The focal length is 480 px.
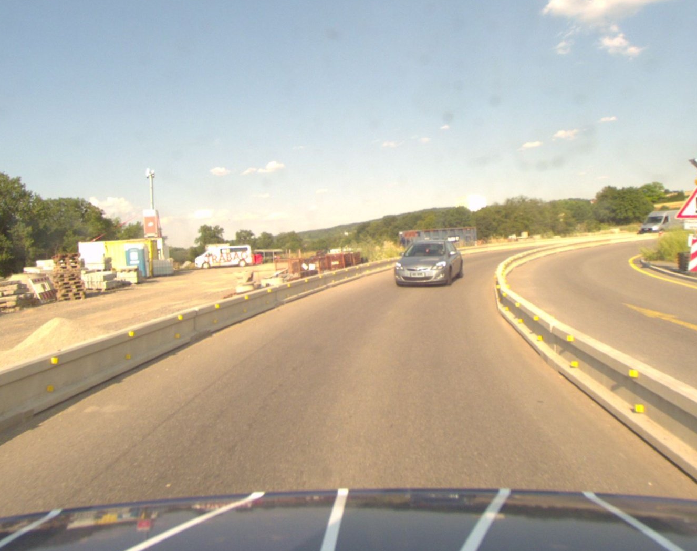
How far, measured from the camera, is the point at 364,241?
25009 mm

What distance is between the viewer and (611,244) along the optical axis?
127ft

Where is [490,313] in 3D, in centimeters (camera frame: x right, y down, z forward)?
(309, 80, 1056)

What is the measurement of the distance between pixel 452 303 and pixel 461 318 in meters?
2.18

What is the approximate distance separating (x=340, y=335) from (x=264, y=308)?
3105mm

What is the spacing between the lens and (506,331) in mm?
8494

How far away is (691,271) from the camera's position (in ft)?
48.3

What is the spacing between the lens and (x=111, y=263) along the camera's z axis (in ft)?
87.0

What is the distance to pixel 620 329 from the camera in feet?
27.5

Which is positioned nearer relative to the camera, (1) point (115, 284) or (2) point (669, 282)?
(2) point (669, 282)

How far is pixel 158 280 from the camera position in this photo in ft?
95.3

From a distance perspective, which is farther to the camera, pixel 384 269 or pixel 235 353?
pixel 384 269

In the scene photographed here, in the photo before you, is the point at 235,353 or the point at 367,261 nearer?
the point at 235,353

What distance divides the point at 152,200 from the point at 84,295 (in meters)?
21.4

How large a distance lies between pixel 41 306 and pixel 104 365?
554 inches

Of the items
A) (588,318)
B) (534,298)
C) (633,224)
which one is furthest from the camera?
(633,224)

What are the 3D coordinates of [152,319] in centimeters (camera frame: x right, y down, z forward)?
(-500, 110, 1216)

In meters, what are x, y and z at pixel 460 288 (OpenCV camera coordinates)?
(3.52, 0.39, 15.22)

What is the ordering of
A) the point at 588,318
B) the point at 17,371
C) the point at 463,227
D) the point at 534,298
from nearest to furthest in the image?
the point at 17,371 → the point at 588,318 → the point at 534,298 → the point at 463,227

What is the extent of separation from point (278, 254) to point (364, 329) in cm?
4473

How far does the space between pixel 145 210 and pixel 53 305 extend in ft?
74.5

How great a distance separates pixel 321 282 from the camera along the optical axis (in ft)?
50.0

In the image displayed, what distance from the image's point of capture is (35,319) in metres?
13.3
